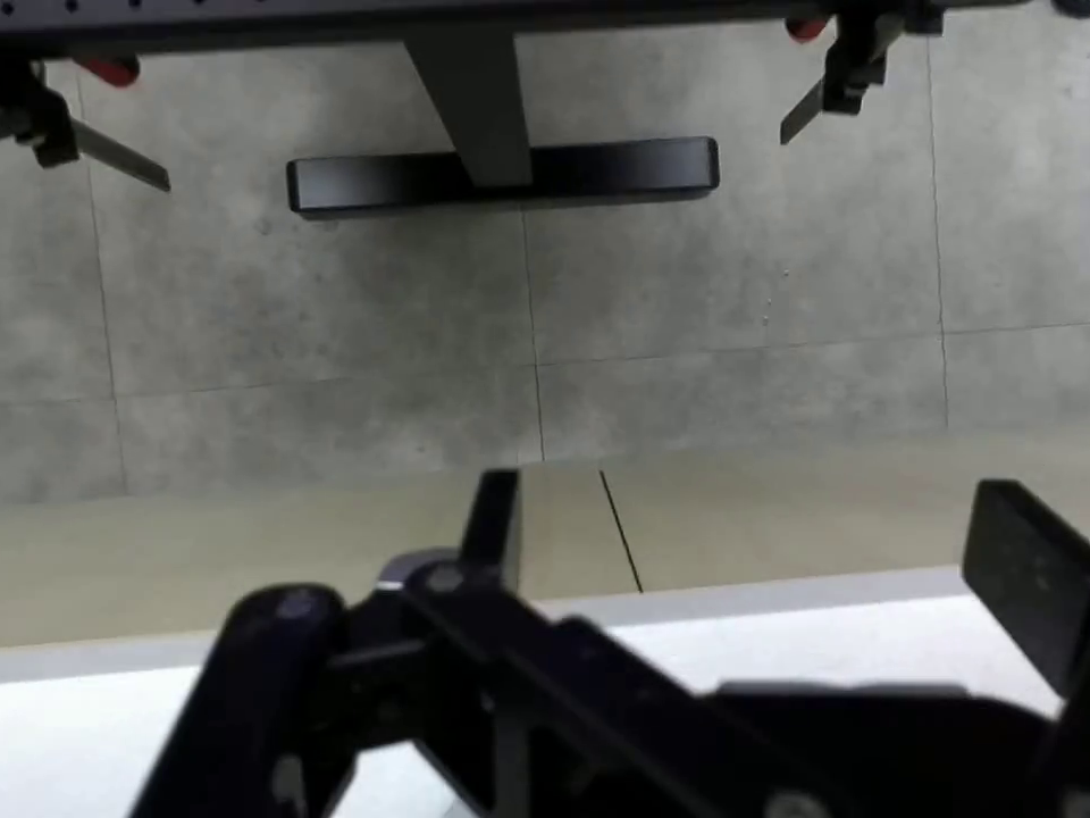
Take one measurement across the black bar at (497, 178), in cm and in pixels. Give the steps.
Physical span ≈ 60.2 cm
Endpoints: (289, 190), (717, 166)
Apparent span = √((717 - 289)² + (190 - 166)²) = 429 px
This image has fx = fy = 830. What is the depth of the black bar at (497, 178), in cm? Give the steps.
Distance from the camera = focal length × physical span / apparent span = 830 × 60.2 / 429 = 116.5 cm
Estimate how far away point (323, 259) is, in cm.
120.7
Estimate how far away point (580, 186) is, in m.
1.181
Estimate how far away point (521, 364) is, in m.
1.226
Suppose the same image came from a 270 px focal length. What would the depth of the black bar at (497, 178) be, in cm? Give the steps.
Distance from the camera = focal length × physical span / apparent span = 270 × 60.2 / 429 = 37.9 cm
